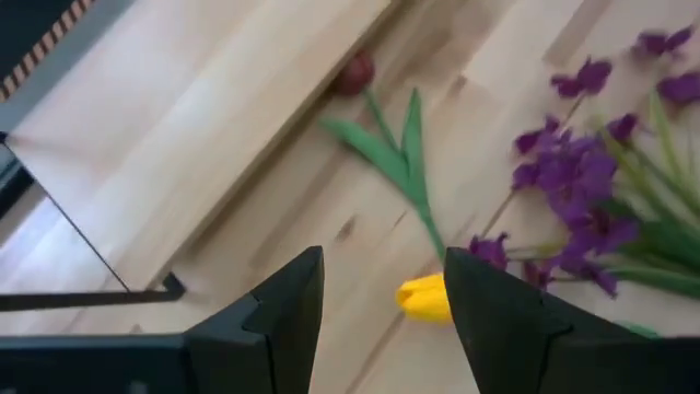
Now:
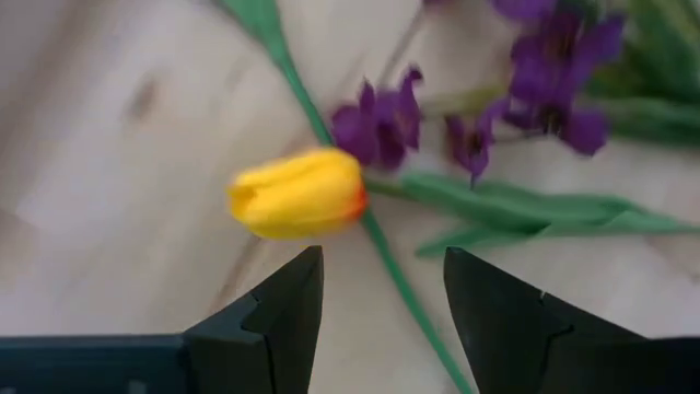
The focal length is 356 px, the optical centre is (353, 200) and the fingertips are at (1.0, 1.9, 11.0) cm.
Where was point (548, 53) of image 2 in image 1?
[592, 228]
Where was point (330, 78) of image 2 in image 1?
[453, 227]
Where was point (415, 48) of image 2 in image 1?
[506, 215]
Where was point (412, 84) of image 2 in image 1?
[503, 238]
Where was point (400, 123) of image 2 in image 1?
[495, 263]
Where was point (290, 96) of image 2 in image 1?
[429, 238]
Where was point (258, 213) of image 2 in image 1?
[413, 305]
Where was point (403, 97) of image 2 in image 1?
[496, 247]
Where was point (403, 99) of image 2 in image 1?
[496, 248]
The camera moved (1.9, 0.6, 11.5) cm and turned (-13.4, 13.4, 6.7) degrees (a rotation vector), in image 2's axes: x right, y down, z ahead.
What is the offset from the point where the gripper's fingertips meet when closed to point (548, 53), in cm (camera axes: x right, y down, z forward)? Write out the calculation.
In image 1: (592, 228)
Lens distortion: small
Corrected for the turn = (592, 228) rotated by (13.4, -13.4, -6.7) degrees = (485, 125)
Disparity in y = 125 − 53 = 72 px
Pixels from centre = 125 − 200 = -75 px
Depth = (focal length × move down − pixels from centre × move ahead) / disparity = (356 × 0.6 − (-75) × 11.5) / 72 = (213.6 − (-862.5)) / 72 = 1076.1 / 72 = 14.9 cm
Right of the camera ≈ 8.3 cm
Down from the camera ≈ -6.3 cm
From the fingertips = (right, down, depth) − fingertips = (8.3, -6.3, 14.9) − (1.0, 1.9, 11.0) = (7.3, -8.2, 3.9) cm
Would the fingertips close on that exact spot? no
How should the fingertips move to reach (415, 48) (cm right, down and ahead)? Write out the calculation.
In image 1: (506, 215)
Lens distortion: small
Corrected for the turn = (506, 215) rotated by (13.4, -13.4, -6.7) degrees = (413, 120)
Disparity in y = 120 − 48 = 72 px
Pixels from centre = 120 − 200 = -80 px
Depth = (focal length × move down − pixels from centre × move ahead) / disparity = (356 × 0.6 − (-80) × 11.5) / 72 = (213.6 − (-920)) / 72 = 1133.6 / 72 = 15.7 cm
Right of the camera = (x − centre x) × depth / focal length = (415 − 353) × 15.7 / 356 = 2.7 cm
Down from the camera = (y − centre y) × depth / focal length = (48 − 200) × 15.7 / 356 = -6.7 cm
From the fingertips = (right, down, depth) − fingertips = (2.7, -6.7, 15.7) − (1.0, 1.9, 11.0) = (1.7, -8.6, 4.7) cm
Would the fingertips close on that exact spot? no
